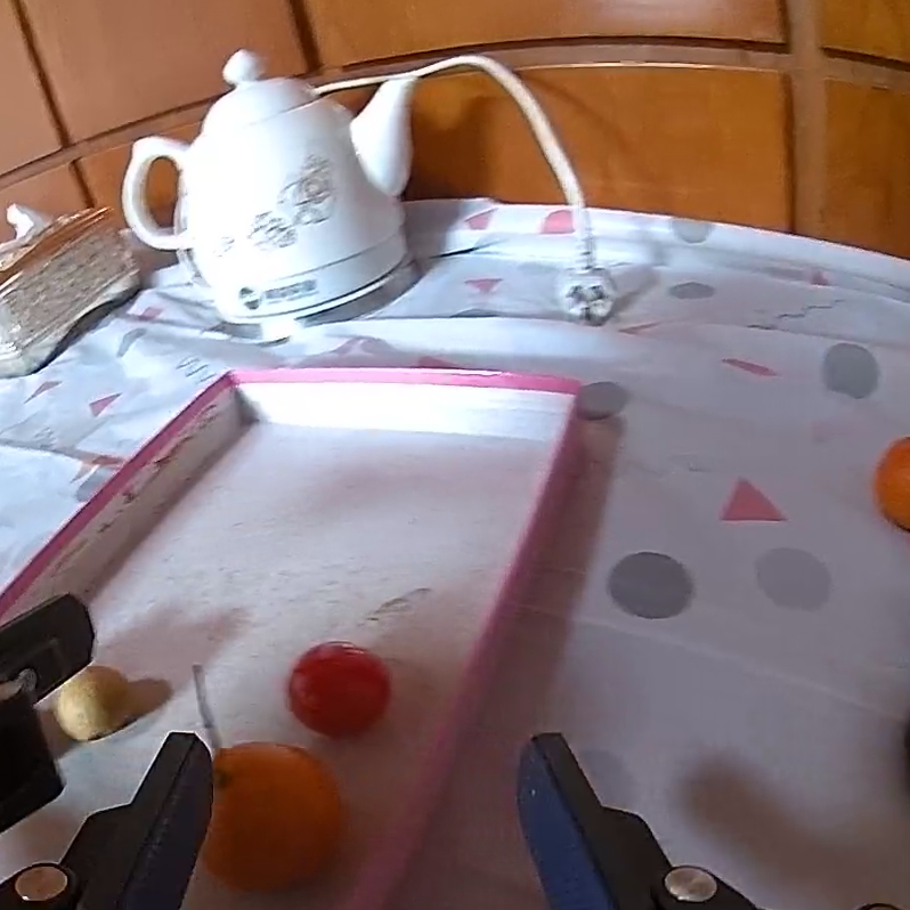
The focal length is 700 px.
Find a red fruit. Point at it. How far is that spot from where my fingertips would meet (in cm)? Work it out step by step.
Where the fingertips would meet: at (367, 750), depth ≈ 12.9 cm
Red fruit: at (339, 687), depth ≈ 19.8 cm
Forward = object depth − fingertip depth = 19.8 − 12.9 = 6.9 cm
Right of the fingertips ≈ -0.8 cm
Down from the fingertips ≈ 0.1 cm
Distance = √(forward² + right² + down²) = √(6.9² + (-0.8)² + 0.1²) = 6.9 cm
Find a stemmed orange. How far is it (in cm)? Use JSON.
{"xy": [269, 829], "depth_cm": 16.0}
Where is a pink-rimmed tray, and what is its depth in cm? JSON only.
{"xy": [527, 550], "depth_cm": 21.8}
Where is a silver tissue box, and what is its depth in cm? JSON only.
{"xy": [42, 293], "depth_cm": 55.7}
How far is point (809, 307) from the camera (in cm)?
34.3
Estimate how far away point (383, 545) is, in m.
0.271
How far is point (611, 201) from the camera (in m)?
0.450
